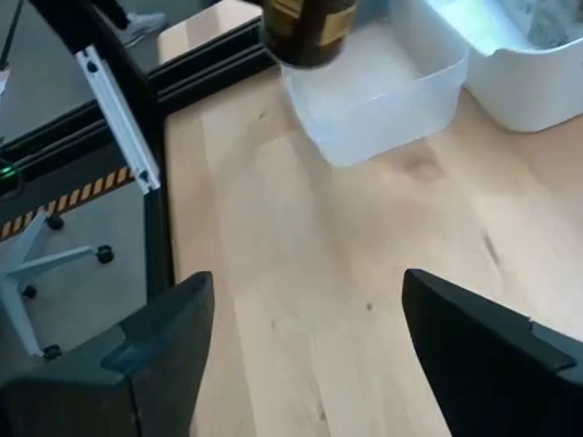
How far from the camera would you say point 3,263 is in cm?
140.9

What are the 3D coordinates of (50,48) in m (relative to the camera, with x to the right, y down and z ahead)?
(-1.643, -1.163, 2.679)

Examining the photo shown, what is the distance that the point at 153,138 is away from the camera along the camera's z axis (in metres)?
0.44

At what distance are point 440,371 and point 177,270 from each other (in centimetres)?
29.3

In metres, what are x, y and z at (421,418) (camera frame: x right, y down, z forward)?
(0.075, 0.116, 0.237)

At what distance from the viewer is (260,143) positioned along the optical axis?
1.302ft

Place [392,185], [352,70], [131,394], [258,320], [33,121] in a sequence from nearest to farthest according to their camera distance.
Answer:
[131,394], [258,320], [392,185], [352,70], [33,121]

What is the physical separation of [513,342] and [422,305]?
0.03 metres

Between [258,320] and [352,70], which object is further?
[352,70]

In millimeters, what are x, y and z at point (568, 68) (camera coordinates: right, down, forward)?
(169, -92, 257)

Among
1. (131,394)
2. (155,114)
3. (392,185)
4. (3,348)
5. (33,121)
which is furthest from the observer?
(33,121)

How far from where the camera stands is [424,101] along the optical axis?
300 millimetres

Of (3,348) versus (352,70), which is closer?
(352,70)

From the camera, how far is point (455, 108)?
323 millimetres

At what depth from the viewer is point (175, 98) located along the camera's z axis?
458mm

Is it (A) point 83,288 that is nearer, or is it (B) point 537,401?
(B) point 537,401

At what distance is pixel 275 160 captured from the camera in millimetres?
380

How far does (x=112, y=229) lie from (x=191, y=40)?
3.808 ft

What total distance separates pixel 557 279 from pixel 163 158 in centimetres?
36.6

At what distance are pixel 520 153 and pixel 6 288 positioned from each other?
1.58 meters

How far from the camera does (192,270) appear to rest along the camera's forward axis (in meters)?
0.34

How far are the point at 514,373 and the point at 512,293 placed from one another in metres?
0.22

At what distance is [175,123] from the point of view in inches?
18.05
